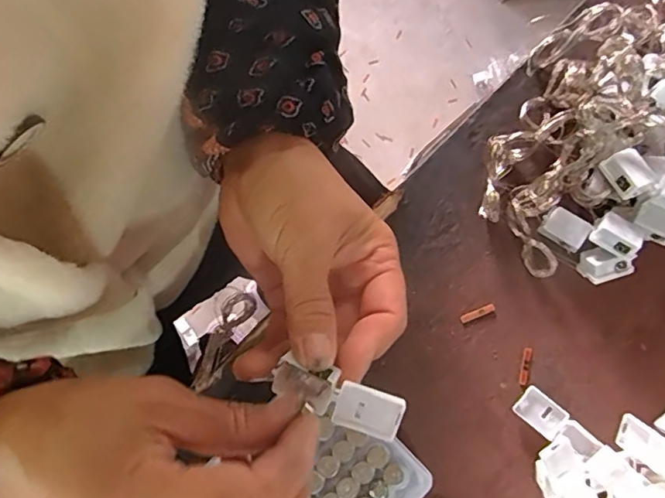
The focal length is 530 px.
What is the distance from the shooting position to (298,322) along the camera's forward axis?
22.9 cm

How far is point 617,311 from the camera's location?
329 mm

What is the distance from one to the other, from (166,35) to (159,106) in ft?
0.094

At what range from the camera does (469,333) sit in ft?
1.077

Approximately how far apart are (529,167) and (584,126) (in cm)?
4.5

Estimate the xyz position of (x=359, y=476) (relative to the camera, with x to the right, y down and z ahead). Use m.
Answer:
(0.015, 0.124, 0.292)

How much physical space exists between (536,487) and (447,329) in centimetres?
10.5

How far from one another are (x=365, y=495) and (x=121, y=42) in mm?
249

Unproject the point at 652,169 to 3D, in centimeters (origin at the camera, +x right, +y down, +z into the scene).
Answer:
(18.7, -4.6, 30.6)

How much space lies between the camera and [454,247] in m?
0.340

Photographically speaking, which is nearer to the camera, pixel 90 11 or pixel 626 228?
pixel 90 11

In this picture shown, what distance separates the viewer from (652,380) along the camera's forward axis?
1.072ft

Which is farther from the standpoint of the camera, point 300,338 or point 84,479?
point 300,338

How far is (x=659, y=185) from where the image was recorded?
306 mm

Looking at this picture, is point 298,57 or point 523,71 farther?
point 523,71

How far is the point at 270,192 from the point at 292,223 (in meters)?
0.019

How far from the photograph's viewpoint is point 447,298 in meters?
0.331

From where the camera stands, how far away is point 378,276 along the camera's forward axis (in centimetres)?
25.2

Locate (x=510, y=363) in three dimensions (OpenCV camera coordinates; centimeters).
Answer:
(11.0, 7.0, 32.7)

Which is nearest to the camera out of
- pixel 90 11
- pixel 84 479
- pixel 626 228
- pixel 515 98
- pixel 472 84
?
pixel 84 479

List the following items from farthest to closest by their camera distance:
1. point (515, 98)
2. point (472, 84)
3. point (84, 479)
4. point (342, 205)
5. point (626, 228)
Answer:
point (472, 84) > point (515, 98) > point (626, 228) > point (342, 205) > point (84, 479)

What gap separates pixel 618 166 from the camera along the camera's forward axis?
30.6 centimetres

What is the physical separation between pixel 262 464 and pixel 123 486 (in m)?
0.043
